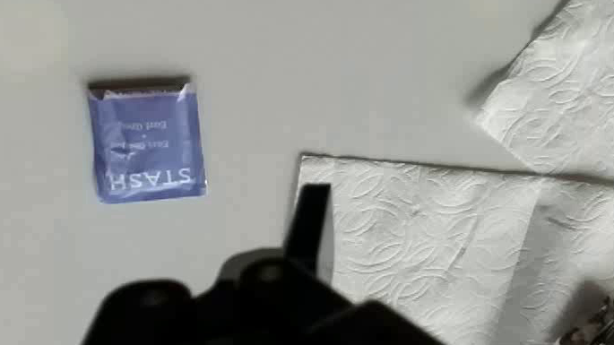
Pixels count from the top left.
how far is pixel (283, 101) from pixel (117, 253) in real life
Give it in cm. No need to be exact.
approximately 15 cm

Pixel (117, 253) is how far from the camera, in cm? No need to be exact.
approximately 45 cm

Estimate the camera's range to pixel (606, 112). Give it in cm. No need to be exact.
approximately 44 cm

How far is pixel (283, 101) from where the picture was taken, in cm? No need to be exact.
approximately 41 cm

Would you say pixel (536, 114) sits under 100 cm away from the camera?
yep

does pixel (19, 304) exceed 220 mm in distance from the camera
yep

